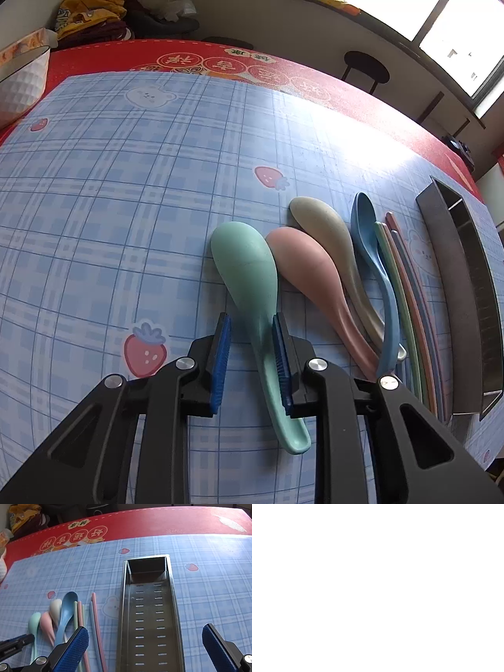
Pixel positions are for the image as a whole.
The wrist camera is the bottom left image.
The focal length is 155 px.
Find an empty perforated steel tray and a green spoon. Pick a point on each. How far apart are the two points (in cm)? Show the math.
Empty perforated steel tray: at (150, 634), depth ≈ 26.0 cm
Green spoon: at (33, 621), depth ≈ 28.8 cm
Difference in the image plane ≈ 26.6 cm
Depth difference = 28.8 - 26.0 = 2.8 cm
Total distance = √(difference in the image plane² + depth difference²) = √(26.6² + 2.8²) = 26.7 cm
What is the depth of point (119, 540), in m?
0.438
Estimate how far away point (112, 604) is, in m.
0.306
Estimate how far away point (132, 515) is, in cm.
53.1
